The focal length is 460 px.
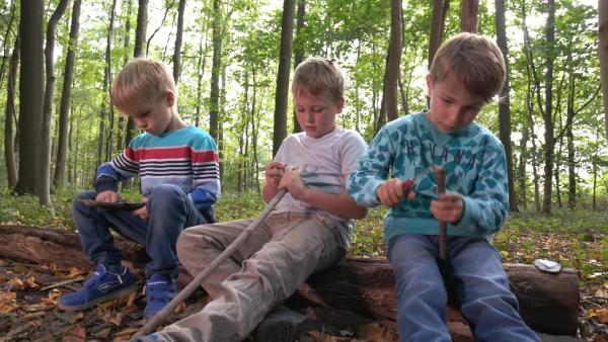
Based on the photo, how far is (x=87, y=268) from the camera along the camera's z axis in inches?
133

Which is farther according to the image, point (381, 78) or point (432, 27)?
point (381, 78)

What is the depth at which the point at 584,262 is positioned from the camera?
393 centimetres

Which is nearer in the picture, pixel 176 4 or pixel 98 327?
pixel 98 327

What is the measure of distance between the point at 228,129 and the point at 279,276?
25245 mm

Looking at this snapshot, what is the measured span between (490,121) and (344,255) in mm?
22915

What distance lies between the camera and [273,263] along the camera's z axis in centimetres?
213

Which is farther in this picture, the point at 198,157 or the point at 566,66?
the point at 566,66

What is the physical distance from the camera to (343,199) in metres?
2.40

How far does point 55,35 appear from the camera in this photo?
9.91m

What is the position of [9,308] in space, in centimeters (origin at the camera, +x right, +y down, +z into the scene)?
(-174, 81, 273)

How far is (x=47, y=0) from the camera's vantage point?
55.0ft

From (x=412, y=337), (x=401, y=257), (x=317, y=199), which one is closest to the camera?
(x=412, y=337)

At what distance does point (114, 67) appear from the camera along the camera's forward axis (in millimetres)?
22047

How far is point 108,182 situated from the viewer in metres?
3.02

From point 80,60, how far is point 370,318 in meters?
19.4

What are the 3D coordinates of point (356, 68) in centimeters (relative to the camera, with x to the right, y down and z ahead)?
(191, -376, 1691)

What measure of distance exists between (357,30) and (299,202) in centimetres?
1021

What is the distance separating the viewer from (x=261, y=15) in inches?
712

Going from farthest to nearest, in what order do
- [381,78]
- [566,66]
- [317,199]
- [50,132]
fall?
1. [381,78]
2. [566,66]
3. [50,132]
4. [317,199]

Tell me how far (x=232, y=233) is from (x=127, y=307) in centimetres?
79

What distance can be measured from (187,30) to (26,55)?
53.2 ft

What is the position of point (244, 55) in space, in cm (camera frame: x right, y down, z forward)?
(-222, -435, 1733)
